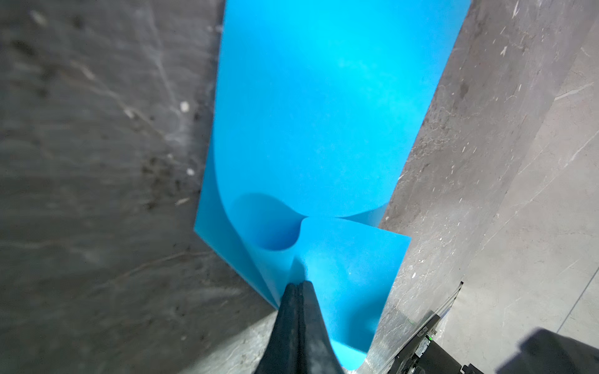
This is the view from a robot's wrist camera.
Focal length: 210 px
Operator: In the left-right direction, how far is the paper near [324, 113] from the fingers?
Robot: Approximately 0.9 cm to the right.
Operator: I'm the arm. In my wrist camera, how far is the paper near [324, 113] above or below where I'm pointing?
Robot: 7.4 cm up relative to the gripper axis.
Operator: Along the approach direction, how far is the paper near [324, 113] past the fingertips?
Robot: Close to 1.0 cm.
